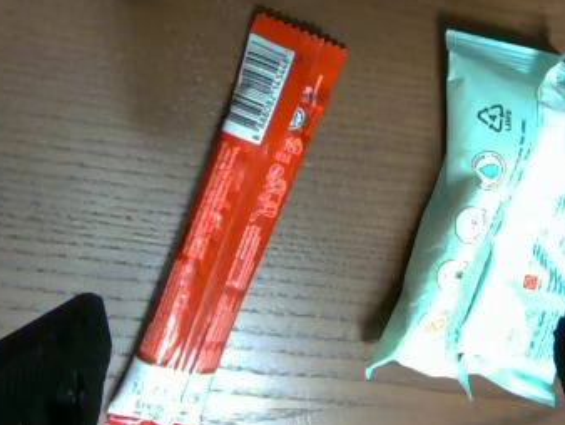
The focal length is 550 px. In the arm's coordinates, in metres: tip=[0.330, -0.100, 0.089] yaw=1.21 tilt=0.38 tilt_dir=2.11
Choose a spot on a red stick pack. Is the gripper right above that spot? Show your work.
Red stick pack: at (288, 72)
Spot straight below the gripper: (259, 191)
Error right in the picture ≈ 0.010 m
Error up in the picture ≈ 0.040 m
Picture right, in the arm's axes = (cos(yaw), sin(yaw)) = (cos(1.21), sin(1.21)) = (0.353, 0.936)
Picture up, in the arm's axes = (-sin(yaw), cos(yaw)) = (-0.936, 0.353)
Move = error right · picture right + error up · picture up = 0.010 · (0.353, 0.936) + 0.040 · (-0.936, 0.353) = (-0.034, 0.023) m
New position = tip + move = (0.330, -0.100) + (-0.034, 0.023) = (0.296, -0.077) m
Distance to move = √((-0.034)² + 0.023²) = 0.041 m
Lined up (within 0.02 m)? 0.041 ≥ 0.02, so no
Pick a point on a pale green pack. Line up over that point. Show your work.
Pale green pack: at (542, 116)
Spot straight below the gripper: (259, 191)
Error right in the picture ≈ 0.093 m
Error up in the picture ≈ 0.026 m
Picture right, in the arm's axes = (cos(yaw), sin(yaw)) = (cos(1.21), sin(1.21)) = (0.353, 0.936)
Picture up, in the arm's axes = (-sin(yaw), cos(yaw)) = (-0.936, 0.353)
Move = error right · picture right + error up · picture up = 0.093 · (0.353, 0.936) + 0.026 · (-0.936, 0.353) = (0.008, 0.096) m
New position = tip + move = (0.330, -0.100) + (0.008, 0.096) = (0.338, -0.004) m
Distance to move = √(0.008² + 0.096²) = 0.096 m
Lined up before moving (within 0.02 m)? 0.096 ≥ 0.02, so no
